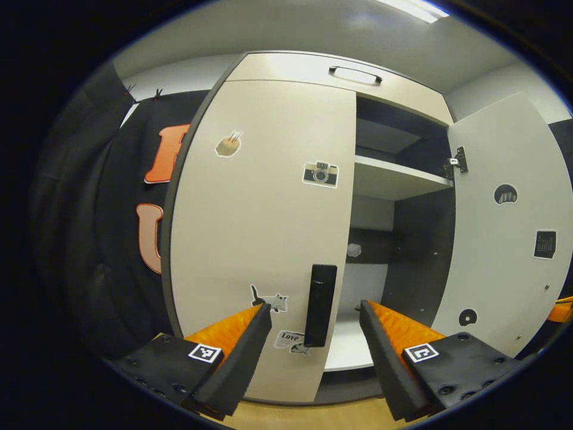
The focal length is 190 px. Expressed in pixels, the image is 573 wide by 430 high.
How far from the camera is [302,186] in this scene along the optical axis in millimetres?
244

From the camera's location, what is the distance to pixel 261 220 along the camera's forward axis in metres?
0.241

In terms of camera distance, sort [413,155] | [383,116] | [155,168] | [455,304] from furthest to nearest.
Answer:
[155,168] → [413,155] → [383,116] → [455,304]

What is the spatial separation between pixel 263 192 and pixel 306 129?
0.122 metres

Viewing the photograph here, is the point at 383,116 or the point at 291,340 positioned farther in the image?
the point at 383,116

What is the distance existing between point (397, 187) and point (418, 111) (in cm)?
20.4

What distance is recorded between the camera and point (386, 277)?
50.4cm

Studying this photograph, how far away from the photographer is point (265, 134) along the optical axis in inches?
9.93

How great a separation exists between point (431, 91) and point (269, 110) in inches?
16.53

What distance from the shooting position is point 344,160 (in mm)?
247

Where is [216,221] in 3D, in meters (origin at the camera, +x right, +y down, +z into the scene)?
(-0.093, 0.009, 0.241)

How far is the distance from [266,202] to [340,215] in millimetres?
97

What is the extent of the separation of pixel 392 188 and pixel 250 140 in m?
0.330

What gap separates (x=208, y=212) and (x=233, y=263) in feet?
0.271

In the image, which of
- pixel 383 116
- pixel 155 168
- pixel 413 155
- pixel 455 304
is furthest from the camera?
pixel 155 168

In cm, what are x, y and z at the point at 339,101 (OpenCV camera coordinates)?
(8.1, -21.6, 25.8)

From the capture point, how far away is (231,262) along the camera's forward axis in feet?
0.779

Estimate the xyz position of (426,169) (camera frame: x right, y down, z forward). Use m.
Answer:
(0.347, -0.133, 0.374)

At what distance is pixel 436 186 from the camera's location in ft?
1.009

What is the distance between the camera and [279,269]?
9.33 inches

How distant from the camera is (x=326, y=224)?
0.240 metres

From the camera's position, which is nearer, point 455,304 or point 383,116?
point 455,304

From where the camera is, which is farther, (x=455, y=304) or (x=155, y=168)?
(x=155, y=168)
